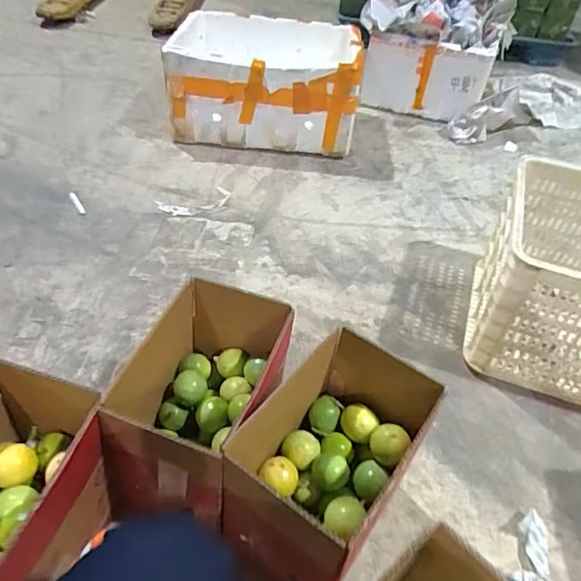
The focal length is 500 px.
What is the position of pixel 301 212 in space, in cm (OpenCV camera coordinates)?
(3.1, -22.8, 146.7)

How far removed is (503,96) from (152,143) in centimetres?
133.8

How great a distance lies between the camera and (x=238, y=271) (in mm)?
1263

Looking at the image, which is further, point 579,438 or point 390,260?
point 390,260

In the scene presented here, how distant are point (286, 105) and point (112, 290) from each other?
0.815 m

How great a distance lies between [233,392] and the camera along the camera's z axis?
31.92 inches

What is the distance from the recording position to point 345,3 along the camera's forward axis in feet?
8.387

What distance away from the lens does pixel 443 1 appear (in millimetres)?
1881

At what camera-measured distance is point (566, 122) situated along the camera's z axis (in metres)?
2.052

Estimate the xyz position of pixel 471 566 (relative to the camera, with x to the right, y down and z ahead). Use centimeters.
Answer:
(15.7, 23.9, 43.7)

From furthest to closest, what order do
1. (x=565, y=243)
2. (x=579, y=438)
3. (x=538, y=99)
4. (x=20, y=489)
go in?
1. (x=538, y=99)
2. (x=565, y=243)
3. (x=579, y=438)
4. (x=20, y=489)

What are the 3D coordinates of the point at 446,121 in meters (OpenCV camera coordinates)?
(0.622, -0.674, 2.011)

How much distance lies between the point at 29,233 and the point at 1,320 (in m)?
0.317

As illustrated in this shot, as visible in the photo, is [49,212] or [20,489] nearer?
[20,489]

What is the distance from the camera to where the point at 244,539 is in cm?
70.1

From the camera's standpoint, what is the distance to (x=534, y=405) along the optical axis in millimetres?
1033

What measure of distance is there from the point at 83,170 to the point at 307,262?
816 millimetres

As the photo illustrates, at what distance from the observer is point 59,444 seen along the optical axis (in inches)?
28.38

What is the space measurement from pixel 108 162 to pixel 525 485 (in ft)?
4.851

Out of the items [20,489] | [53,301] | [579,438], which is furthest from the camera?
[53,301]

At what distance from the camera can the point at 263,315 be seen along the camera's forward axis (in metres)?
0.794

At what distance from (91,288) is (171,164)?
1.939 ft

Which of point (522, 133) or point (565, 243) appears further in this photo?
point (522, 133)
